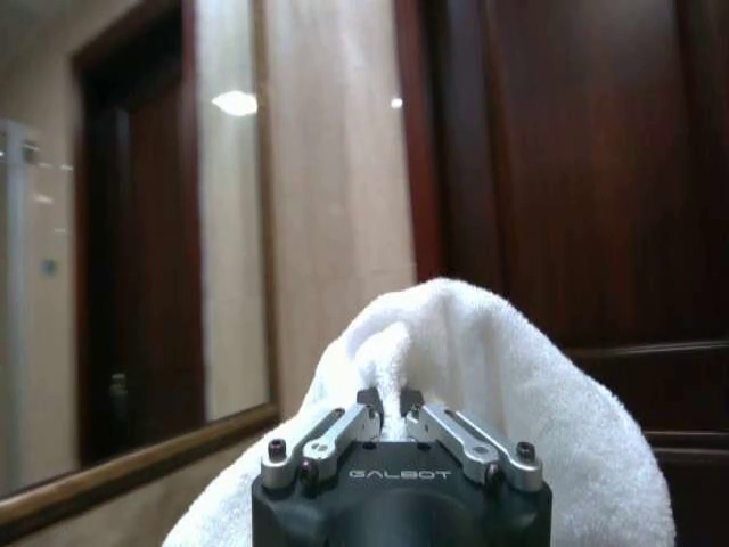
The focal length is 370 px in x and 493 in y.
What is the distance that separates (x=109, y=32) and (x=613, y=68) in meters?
1.843

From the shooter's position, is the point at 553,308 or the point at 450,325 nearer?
the point at 450,325

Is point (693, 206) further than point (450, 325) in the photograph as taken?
Yes

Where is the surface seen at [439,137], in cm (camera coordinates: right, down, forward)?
(19.0, -27.8, 97.3)

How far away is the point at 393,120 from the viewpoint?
1004 millimetres

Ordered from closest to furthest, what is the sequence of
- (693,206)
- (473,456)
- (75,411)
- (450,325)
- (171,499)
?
(473,456) < (450,325) < (171,499) < (693,206) < (75,411)

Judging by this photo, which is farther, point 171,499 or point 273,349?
point 273,349

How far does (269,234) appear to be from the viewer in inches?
39.51

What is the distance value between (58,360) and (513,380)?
2012 millimetres

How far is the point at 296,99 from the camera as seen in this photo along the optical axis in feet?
3.792

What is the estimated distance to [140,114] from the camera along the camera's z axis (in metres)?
1.555

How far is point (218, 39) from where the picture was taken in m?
1.268

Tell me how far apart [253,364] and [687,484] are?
110.0cm

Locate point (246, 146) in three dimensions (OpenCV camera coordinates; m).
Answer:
(-0.387, -0.319, 1.196)

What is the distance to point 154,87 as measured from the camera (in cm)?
151.8

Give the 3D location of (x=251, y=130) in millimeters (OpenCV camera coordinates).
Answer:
(-367, -353, 1180)

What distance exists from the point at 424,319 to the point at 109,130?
1888mm

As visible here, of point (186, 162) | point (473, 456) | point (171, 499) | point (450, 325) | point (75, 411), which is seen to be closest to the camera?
point (473, 456)

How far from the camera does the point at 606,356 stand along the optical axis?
0.833 meters

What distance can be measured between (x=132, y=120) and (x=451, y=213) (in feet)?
4.606

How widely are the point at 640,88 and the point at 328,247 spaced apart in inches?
31.68

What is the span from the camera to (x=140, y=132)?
155.1 cm

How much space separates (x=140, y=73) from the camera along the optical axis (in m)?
1.564
